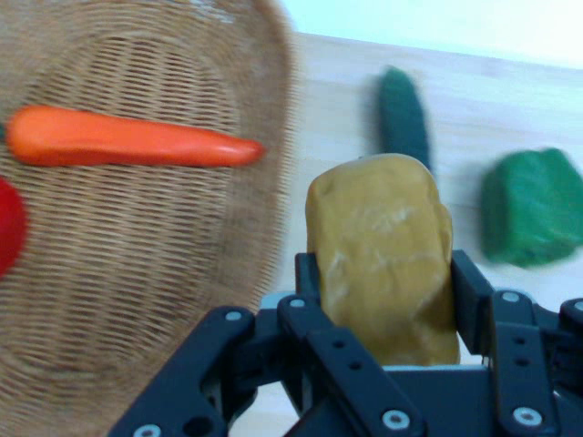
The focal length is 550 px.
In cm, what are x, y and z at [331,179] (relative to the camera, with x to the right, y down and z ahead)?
(1.4, -1.4, 19.8)

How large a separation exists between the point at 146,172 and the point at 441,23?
0.28 metres

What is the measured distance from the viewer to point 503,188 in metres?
0.39

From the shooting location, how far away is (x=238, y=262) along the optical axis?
0.38 m

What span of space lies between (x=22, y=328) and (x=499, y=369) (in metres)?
0.35

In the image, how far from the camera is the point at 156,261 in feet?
1.29

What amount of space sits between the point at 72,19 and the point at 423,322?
1.297ft

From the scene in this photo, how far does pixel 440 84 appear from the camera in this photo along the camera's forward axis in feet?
1.53

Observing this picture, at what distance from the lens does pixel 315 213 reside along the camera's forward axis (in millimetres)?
191

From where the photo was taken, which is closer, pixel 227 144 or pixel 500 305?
pixel 500 305

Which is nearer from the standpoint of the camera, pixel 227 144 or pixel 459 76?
pixel 227 144

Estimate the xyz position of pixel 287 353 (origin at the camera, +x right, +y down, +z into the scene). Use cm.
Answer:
(-0.1, 3.5, 14.2)

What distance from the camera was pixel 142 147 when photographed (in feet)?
1.29

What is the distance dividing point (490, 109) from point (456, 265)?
324 millimetres

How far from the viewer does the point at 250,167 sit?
0.41m

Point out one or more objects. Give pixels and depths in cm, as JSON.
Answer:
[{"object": "green bell pepper", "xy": [532, 208], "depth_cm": 37.3}, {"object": "red vegetable", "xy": [8, 222], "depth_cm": 34.6}, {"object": "brown potato", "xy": [383, 250], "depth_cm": 18.0}, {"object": "long dark cucumber", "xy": [404, 114], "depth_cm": 41.8}, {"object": "orange carrot", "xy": [127, 138], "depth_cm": 39.4}, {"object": "wicker basket", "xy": [137, 299], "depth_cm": 38.2}]

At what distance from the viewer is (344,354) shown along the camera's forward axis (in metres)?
0.11
